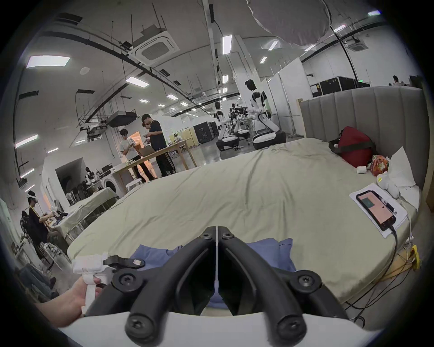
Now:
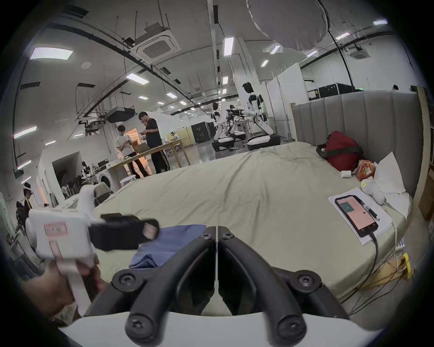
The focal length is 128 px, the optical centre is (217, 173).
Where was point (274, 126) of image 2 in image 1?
[278, 123]
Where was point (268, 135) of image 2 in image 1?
[274, 132]
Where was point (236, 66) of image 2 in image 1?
[235, 64]
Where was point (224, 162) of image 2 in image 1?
[235, 162]
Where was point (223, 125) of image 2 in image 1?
[226, 124]
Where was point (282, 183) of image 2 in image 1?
[302, 182]
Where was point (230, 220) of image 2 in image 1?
[257, 224]
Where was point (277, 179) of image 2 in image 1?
[296, 177]
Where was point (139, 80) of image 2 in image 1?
[139, 83]
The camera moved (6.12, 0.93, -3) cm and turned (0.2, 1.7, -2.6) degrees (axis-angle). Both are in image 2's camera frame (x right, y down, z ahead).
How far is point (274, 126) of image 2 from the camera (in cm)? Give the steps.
Same point in image 1: (278, 123)
Lens distortion: too large to triangulate
Estimated depth ~ 384.1 cm
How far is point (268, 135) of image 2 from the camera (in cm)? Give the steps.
Same point in image 1: (274, 132)
Lens distortion: too large to triangulate
Estimated depth ~ 242.7 cm
